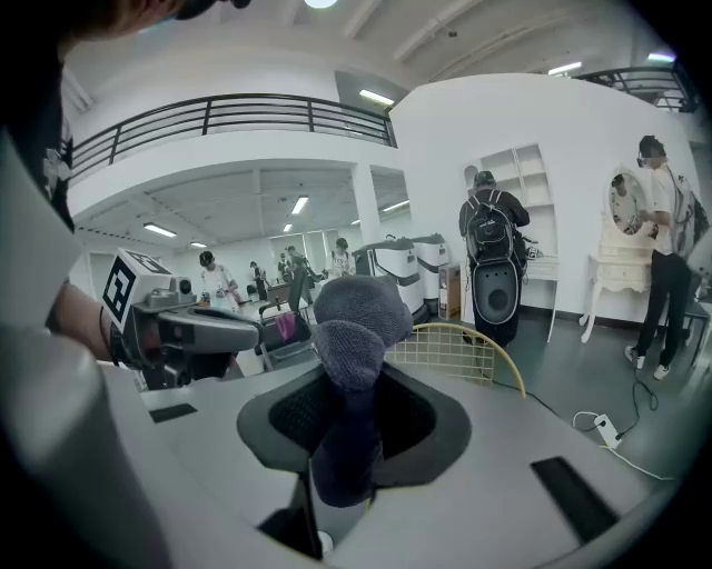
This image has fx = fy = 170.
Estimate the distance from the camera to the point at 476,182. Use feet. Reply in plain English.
The distance from the camera to the point at 476,182 is 3.5 feet.
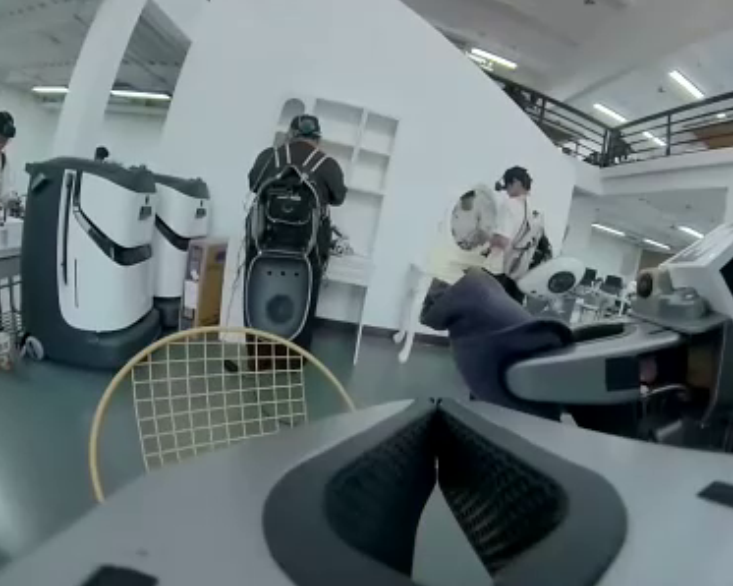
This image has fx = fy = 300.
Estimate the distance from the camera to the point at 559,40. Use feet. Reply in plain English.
The distance from the camera to the point at 559,40 is 9.1 feet.
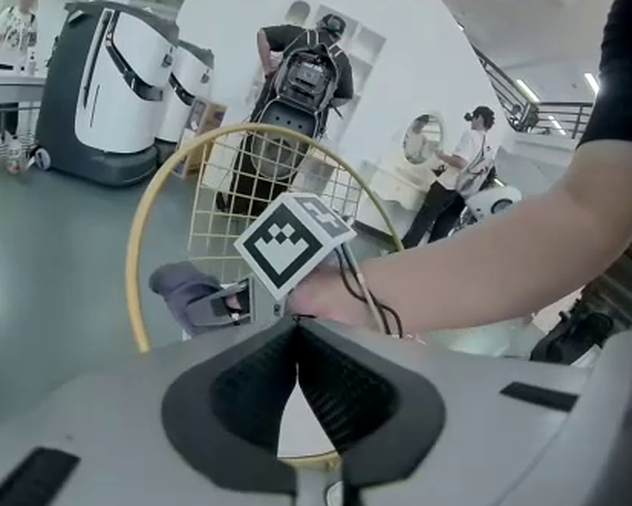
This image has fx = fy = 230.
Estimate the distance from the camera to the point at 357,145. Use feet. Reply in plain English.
The distance from the camera to the point at 357,145 is 6.8 feet.
